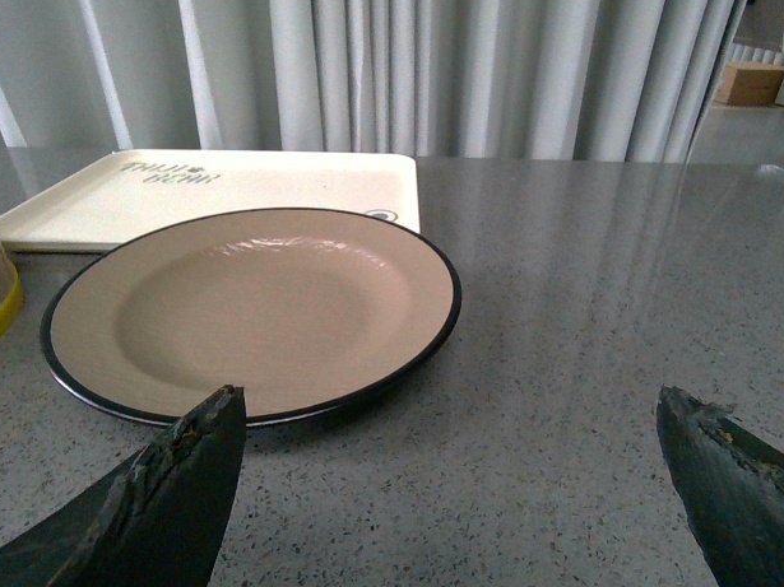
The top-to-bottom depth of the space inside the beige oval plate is 3.9 centimetres.
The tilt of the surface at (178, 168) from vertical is 86°.
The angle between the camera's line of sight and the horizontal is 31°.
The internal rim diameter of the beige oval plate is 20.1 centimetres.
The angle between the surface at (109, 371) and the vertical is 63°.
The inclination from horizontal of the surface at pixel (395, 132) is 82°.
